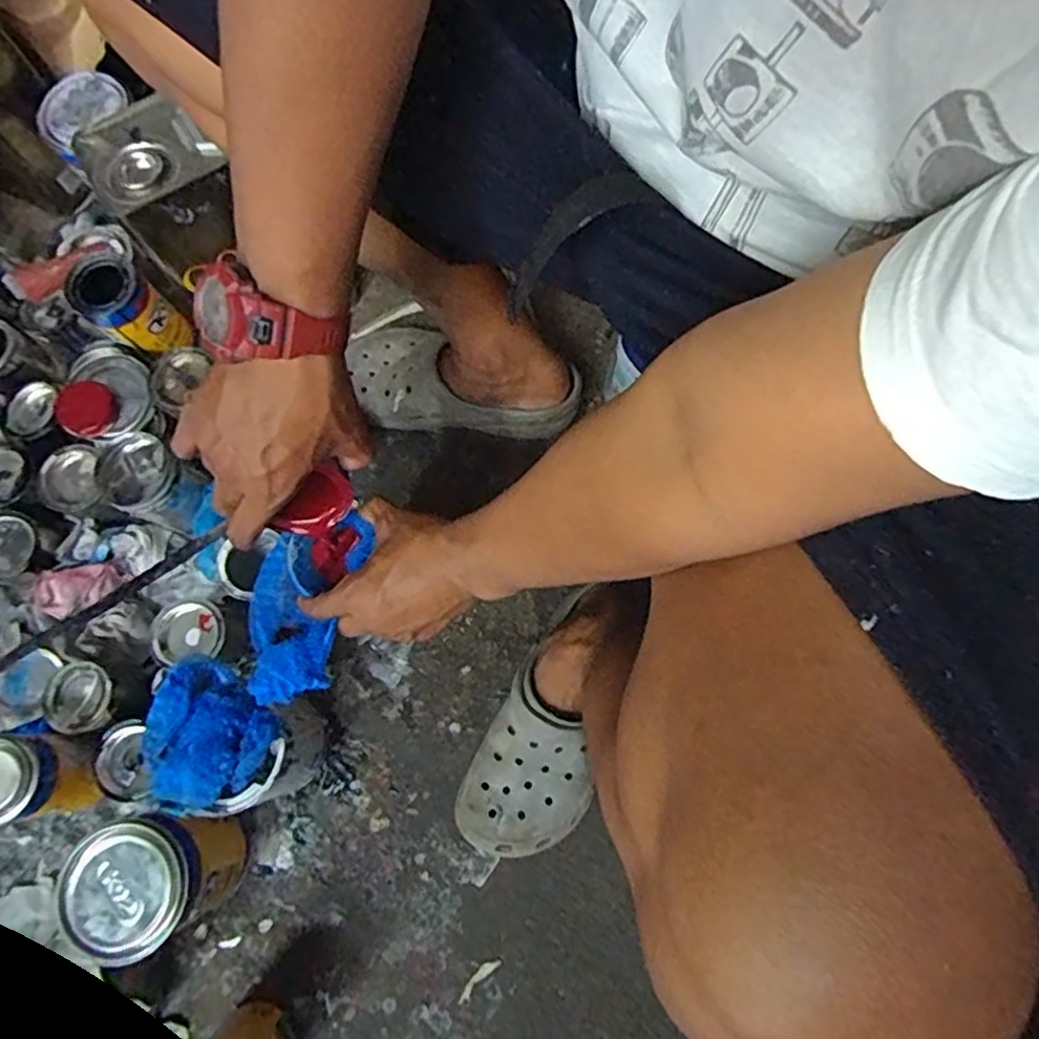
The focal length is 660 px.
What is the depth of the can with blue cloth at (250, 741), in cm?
60.7
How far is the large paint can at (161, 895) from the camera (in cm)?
59.3
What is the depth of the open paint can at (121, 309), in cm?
72.4
